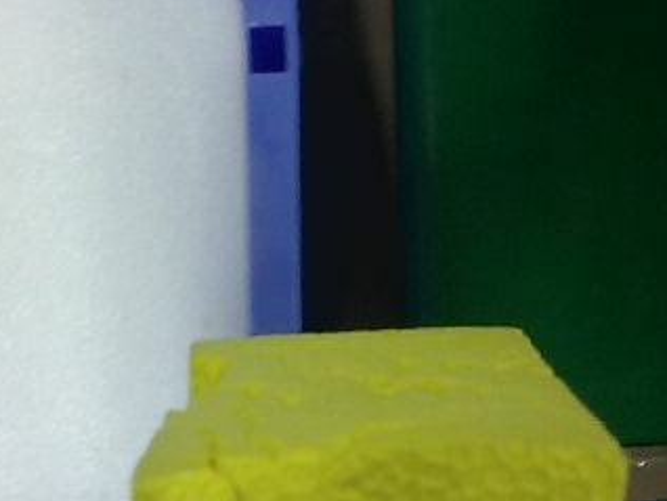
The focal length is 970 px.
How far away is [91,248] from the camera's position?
32.4 centimetres

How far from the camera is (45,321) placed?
1.071ft

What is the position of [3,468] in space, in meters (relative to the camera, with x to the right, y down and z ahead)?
(-0.114, 0.075, 0.332)

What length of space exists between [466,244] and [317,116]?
0.268 ft

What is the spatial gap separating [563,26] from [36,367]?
20.3cm

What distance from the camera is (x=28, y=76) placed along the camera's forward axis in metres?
0.316

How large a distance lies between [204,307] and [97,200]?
0.051m

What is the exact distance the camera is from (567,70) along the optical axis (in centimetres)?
28.7

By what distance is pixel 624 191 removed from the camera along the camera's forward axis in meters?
0.296

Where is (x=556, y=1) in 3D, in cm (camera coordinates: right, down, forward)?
(6.5, -7.2, 28.2)

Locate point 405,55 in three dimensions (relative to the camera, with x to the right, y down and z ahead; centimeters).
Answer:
(2.2, -5.9, 29.1)

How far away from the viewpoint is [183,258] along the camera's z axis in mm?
325

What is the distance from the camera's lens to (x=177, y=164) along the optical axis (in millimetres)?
321

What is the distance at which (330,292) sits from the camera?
0.356 meters

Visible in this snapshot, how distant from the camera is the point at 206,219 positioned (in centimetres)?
32.3

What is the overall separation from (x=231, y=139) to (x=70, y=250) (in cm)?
6.6

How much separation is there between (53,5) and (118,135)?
0.154 ft

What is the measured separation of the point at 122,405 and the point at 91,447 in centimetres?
1.8
